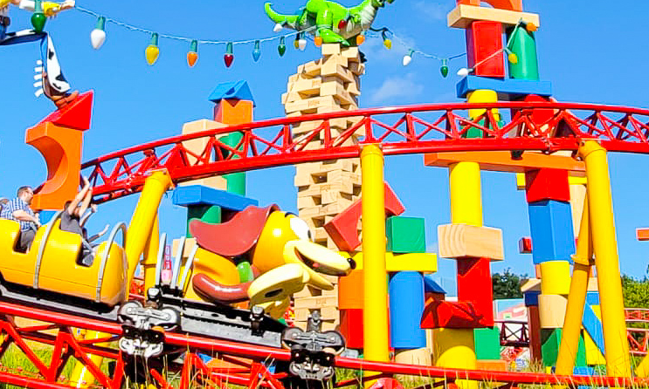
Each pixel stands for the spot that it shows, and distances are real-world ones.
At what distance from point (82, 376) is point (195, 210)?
173 inches

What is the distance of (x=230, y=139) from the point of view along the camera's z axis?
43.7ft

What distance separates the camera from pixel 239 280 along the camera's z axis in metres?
8.52

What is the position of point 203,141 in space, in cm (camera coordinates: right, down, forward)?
(-192, -85, 1320)

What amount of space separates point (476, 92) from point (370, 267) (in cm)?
548

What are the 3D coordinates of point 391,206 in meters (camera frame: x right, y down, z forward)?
(0.93, 0.16, 11.07)

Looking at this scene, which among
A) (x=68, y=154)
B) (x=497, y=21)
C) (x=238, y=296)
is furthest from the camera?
(x=497, y=21)

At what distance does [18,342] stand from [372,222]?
10.9 feet

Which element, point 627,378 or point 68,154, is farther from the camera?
point 68,154

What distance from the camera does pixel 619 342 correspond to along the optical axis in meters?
7.74

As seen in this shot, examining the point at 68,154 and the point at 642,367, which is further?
the point at 68,154

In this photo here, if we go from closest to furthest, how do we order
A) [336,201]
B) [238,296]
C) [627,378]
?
1. [627,378]
2. [238,296]
3. [336,201]

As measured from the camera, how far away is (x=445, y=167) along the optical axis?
38.1ft

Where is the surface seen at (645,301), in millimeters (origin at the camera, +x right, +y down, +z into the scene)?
(14058, 4688, 34549)

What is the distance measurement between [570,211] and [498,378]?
722 centimetres

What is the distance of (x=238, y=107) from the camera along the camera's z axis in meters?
14.1

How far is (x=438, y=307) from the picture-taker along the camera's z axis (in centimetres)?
1135

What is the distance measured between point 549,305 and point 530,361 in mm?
1175

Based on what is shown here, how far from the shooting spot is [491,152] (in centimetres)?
1179

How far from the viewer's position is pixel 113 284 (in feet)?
23.8

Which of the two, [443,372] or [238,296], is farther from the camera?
[238,296]

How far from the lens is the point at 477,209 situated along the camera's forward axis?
11546 mm

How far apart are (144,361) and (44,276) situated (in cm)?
123
